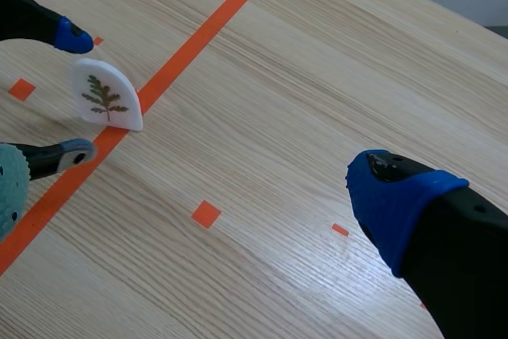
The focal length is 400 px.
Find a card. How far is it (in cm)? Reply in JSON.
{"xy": [105, 96], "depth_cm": 32.1}
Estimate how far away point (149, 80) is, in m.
0.395
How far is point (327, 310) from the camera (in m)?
0.320
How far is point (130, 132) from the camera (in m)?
0.368
